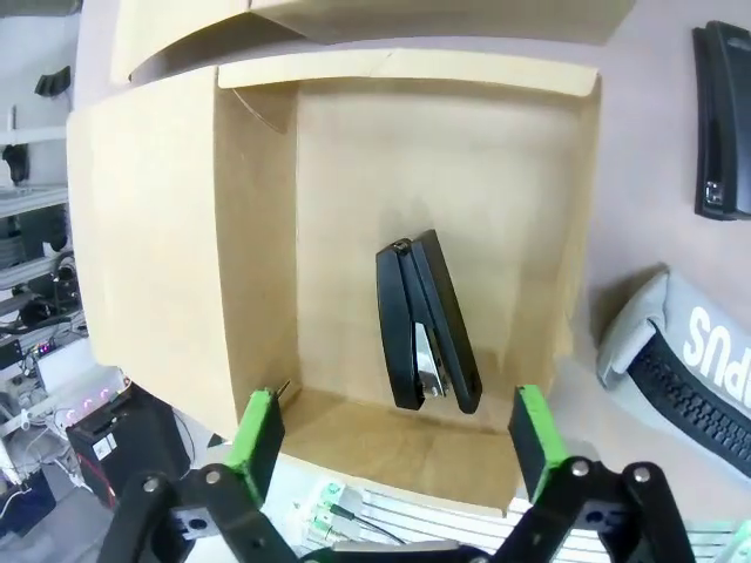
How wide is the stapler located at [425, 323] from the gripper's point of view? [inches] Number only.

2.0

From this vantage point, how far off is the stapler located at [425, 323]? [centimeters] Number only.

25.5

